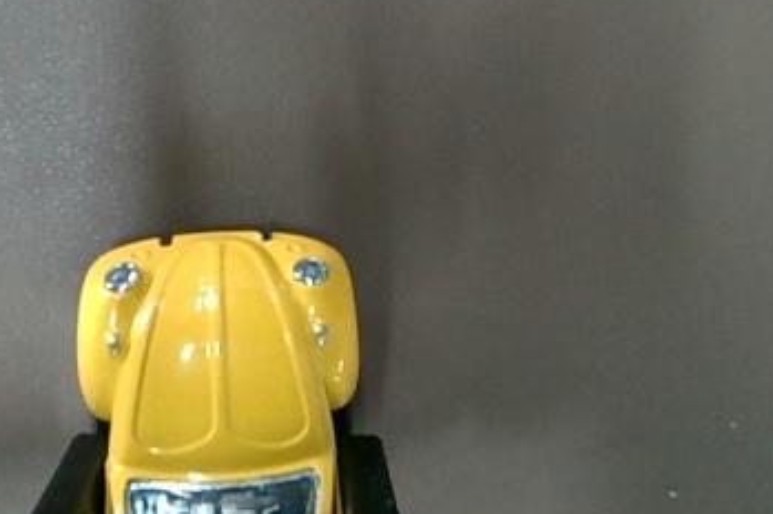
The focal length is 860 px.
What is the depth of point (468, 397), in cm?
16.8
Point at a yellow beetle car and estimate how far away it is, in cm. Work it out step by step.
Location: (215, 335)
Endpoints: (109, 454), (333, 454)
Size in the image = 333 - 109 = 224 px
Actual size: about 3.5 cm
Depth = focal length * actual size / size in the image = 860 * 3.5 / 224 = 13.4 cm
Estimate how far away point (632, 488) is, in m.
0.173
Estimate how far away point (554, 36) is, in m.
0.160
